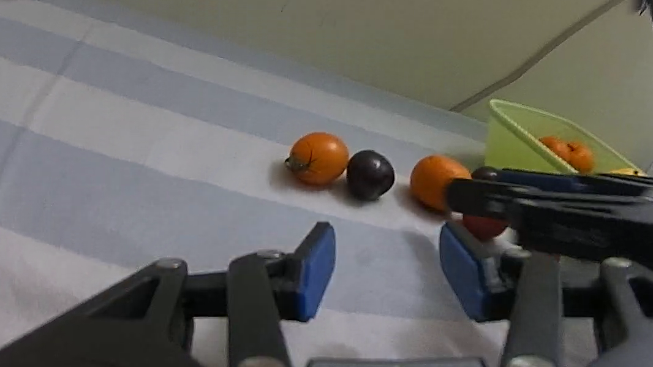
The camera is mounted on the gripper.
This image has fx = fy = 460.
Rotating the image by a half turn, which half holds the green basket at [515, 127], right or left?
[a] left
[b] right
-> a
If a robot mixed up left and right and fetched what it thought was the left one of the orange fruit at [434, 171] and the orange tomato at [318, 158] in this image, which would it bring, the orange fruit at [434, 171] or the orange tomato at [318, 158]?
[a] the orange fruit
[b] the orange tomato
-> a
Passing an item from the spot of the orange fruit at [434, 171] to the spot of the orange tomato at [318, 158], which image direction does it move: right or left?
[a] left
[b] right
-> a
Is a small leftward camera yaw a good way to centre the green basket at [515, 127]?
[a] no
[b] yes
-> a
